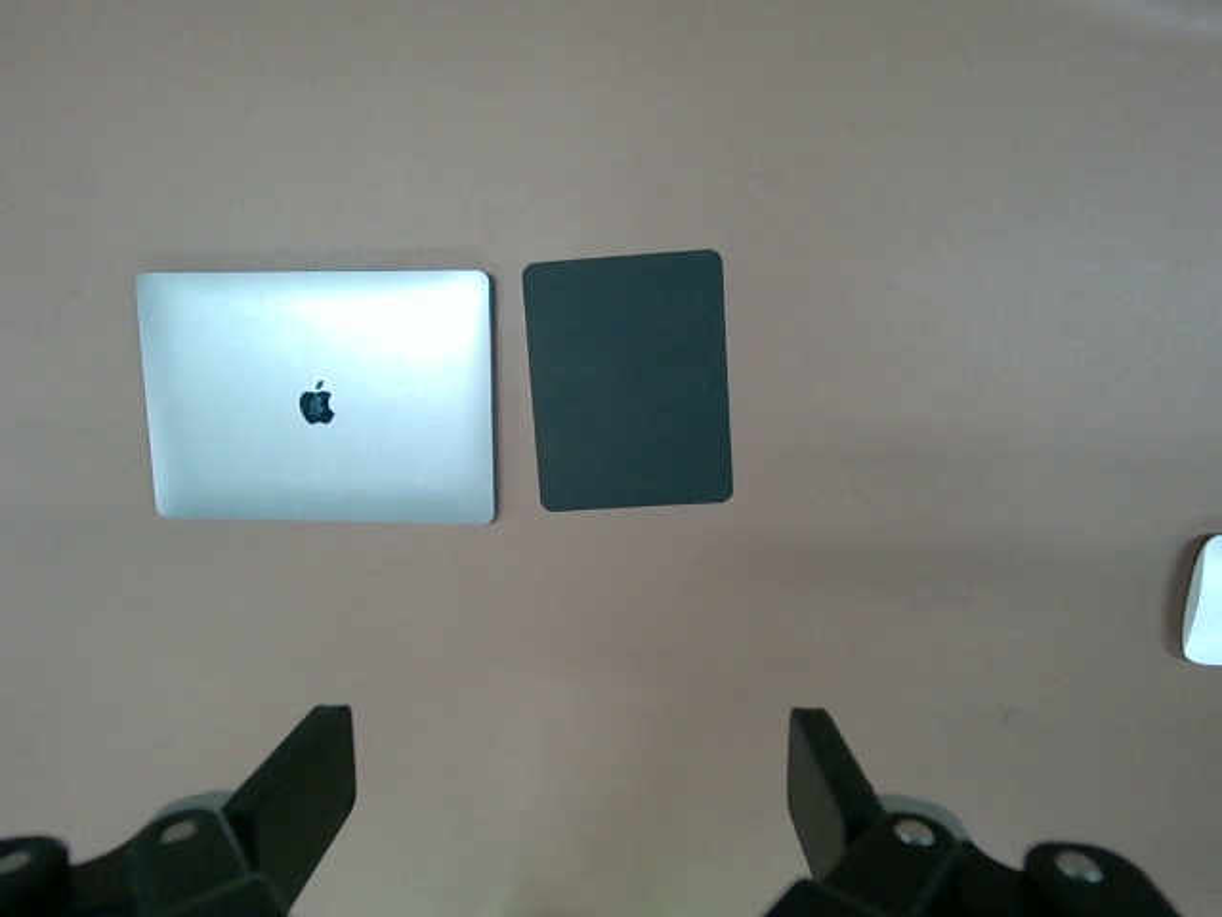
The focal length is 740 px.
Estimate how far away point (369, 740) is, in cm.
68.0
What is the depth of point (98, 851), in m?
0.712
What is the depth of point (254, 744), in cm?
68.7
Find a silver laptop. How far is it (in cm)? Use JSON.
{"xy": [316, 392], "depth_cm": 62.6}
